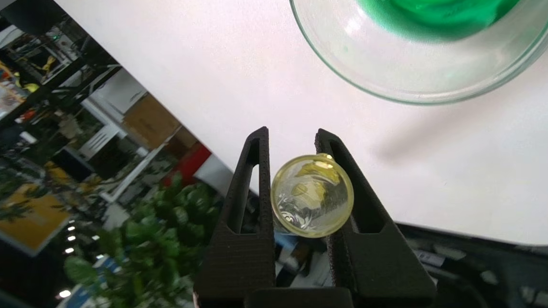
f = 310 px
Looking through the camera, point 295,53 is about 0.212 m away.
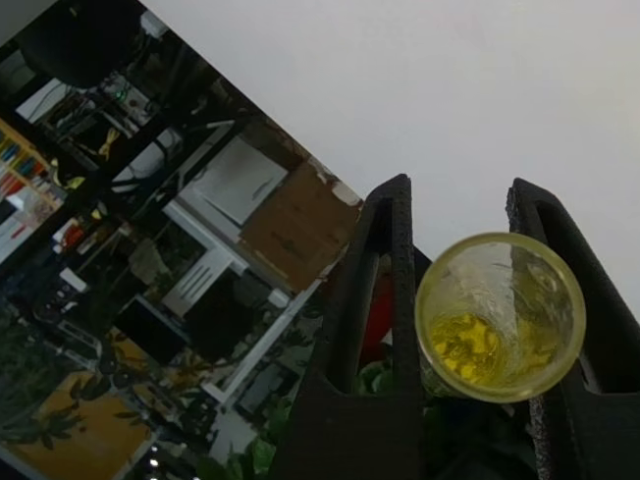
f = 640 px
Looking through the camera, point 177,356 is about 2.858 m away.
